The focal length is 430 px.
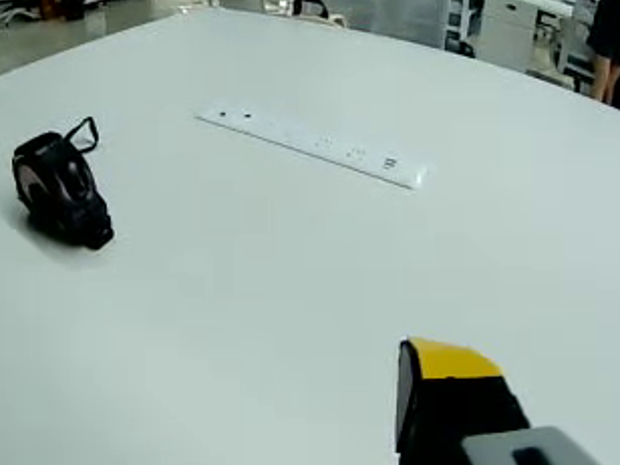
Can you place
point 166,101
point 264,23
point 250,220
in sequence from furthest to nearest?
point 264,23 > point 166,101 > point 250,220

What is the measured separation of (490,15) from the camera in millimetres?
2541

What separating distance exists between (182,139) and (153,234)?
17.2 cm

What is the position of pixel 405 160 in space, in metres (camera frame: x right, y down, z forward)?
(0.118, -0.082, 0.503)

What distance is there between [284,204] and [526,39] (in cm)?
293.1

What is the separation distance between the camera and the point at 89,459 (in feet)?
0.664

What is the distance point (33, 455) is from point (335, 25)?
1055 mm

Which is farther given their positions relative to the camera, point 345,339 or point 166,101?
point 166,101

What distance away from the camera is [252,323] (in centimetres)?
30.4

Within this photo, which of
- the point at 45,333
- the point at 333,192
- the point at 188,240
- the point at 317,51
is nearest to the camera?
the point at 45,333

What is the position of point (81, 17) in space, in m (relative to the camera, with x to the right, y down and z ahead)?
(-2.301, -2.218, 3.514)

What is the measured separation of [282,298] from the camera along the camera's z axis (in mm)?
326

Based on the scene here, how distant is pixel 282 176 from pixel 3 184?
0.310 metres

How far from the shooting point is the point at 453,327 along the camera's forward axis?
32.2 centimetres

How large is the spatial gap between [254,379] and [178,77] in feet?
1.750

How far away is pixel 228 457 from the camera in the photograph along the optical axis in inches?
8.89

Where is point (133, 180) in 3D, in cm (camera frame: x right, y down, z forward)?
(-18.1, -5.2, 41.1)

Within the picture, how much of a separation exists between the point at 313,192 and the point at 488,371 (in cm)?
34.8

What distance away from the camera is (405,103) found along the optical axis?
635 mm

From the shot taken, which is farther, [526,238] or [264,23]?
[264,23]

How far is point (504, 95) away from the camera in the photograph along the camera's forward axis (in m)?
0.724

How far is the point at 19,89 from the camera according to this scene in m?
0.552

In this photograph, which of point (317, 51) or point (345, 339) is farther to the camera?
point (317, 51)
